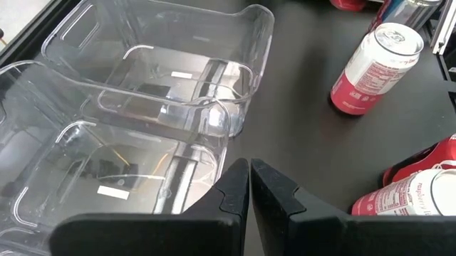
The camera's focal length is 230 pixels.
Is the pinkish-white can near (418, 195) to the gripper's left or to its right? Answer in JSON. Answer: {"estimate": "right"}
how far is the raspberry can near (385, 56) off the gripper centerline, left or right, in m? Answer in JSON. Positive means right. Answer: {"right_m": 0.168}
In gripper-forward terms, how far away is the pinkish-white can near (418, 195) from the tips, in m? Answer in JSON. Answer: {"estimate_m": 0.062}
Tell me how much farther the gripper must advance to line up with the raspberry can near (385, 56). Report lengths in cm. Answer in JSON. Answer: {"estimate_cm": 18.0}
